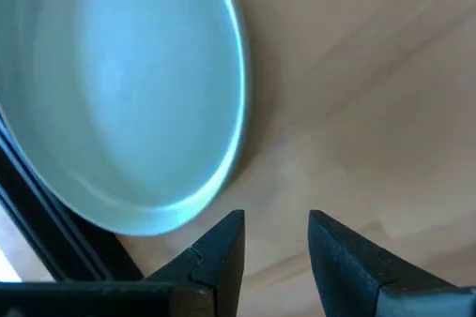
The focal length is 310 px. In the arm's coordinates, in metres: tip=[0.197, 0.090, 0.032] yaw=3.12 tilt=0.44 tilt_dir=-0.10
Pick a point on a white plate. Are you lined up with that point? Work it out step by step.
White plate: pixel (117, 73)
Going straight down, the gripper lands at: (313, 184)
Gap right in the image ≈ -0.115 m
Gap up in the image ≈ 0.052 m
Image right, in the arm's axes = (cos(yaw), sin(yaw)) = (cos(3.12), sin(3.12)) = (-1.000, 0.022)
Image up, in the arm's axes = (-sin(yaw), cos(yaw)) = (-0.022, -1.000)
Move = gap right × image right + gap up × image up = -0.115 × (-1.000, 0.022) + 0.052 × (-0.022, -1.000) = (0.114, -0.055) m
Target = tip + move = (0.197, 0.090) + (0.114, -0.055) = (0.311, 0.035) m
Distance to move = √(0.114² + (-0.055)²) = 0.127 m
Lined up (within 0.02 m)? 0.127 ≥ 0.02, so no
